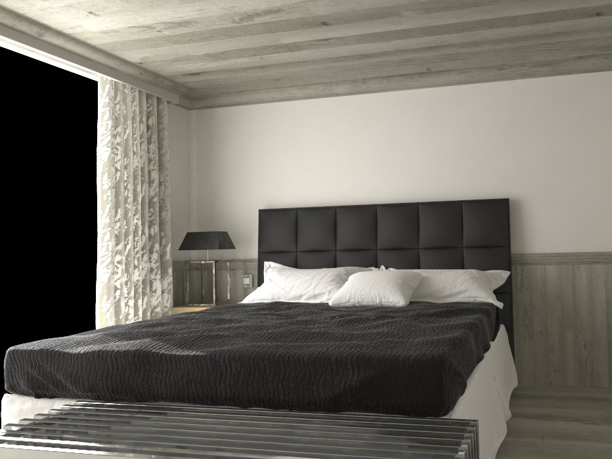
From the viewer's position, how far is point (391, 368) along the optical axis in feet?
7.59

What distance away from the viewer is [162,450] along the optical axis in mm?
2050

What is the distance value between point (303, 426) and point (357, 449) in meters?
0.35

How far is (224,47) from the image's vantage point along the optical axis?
180 inches

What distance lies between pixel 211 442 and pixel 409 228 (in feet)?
10.9

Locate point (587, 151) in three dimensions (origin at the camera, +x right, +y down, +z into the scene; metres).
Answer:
(2.40, -0.67, 4.61)

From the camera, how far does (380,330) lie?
9.72 feet

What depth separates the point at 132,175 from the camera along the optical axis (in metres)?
5.22

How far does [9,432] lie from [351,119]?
3.90 meters

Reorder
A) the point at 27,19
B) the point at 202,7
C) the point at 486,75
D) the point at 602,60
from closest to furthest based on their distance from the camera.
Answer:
the point at 202,7
the point at 27,19
the point at 602,60
the point at 486,75

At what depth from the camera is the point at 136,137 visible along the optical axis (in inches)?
208

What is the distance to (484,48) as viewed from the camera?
4.40m

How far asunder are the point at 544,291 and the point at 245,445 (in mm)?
3522

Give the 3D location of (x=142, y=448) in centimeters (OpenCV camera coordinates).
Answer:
(-55, 75, 209)

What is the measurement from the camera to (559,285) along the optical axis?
15.4 ft

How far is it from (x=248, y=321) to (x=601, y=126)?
3333mm

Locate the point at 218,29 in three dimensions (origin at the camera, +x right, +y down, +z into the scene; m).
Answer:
(-0.60, -1.41, 4.19)

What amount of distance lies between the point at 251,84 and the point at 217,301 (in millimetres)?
2103

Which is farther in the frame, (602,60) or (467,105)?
(467,105)

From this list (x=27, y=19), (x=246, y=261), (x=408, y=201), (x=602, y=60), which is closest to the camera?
(x=27, y=19)

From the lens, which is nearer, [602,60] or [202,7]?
[202,7]

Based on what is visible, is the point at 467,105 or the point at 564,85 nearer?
the point at 564,85

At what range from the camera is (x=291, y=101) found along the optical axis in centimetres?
575
